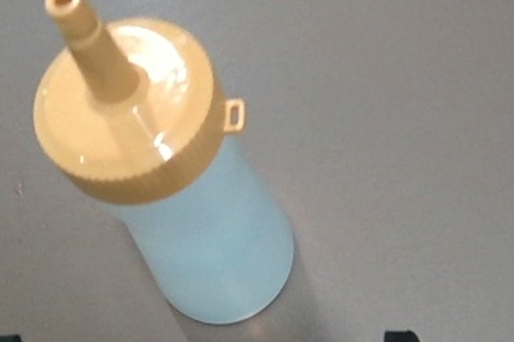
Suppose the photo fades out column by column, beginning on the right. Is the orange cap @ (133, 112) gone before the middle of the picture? No
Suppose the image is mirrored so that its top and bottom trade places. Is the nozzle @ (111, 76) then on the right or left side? Left
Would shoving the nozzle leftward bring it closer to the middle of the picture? No
